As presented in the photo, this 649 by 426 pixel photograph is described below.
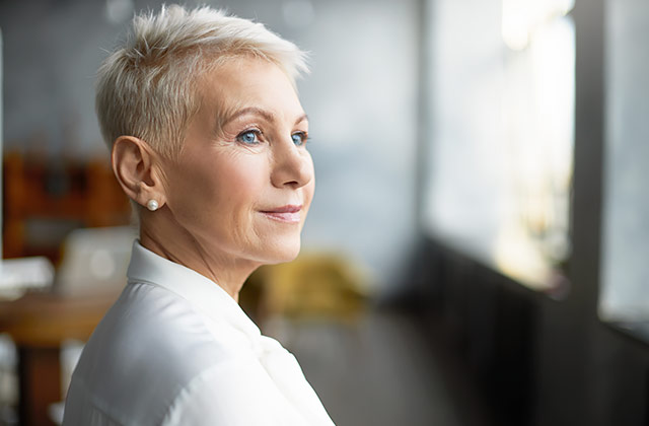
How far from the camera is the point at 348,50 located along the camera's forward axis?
7.16 metres

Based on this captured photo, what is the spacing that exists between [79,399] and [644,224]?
7.40ft

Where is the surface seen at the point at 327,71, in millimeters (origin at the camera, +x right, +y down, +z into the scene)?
(30, -1693, 7164)

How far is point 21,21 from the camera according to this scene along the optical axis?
6.92m

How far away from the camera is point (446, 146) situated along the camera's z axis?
21.1ft

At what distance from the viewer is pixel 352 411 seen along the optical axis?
12.6ft

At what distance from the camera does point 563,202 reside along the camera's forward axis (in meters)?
3.81

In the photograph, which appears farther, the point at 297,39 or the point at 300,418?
the point at 297,39

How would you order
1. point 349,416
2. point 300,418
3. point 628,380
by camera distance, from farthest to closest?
point 349,416
point 628,380
point 300,418

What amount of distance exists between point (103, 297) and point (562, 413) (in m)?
2.26

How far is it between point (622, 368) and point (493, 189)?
12.1ft

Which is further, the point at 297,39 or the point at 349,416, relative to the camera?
the point at 297,39

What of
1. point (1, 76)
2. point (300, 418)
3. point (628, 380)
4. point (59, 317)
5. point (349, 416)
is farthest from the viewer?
point (1, 76)

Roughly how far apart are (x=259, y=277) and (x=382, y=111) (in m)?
2.95

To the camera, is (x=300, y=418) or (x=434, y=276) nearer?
(x=300, y=418)

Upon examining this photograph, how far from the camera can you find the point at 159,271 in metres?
0.68

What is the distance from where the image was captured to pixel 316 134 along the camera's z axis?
7.14 m

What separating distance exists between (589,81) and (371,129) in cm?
477

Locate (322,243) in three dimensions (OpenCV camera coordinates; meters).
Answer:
(-0.02, 0.37, 7.19)

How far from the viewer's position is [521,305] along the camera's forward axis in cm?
357

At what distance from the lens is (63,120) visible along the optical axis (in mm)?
6957

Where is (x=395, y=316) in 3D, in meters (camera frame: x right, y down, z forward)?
(0.79, 1.14, 6.58)

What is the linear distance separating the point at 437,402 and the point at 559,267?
1193mm
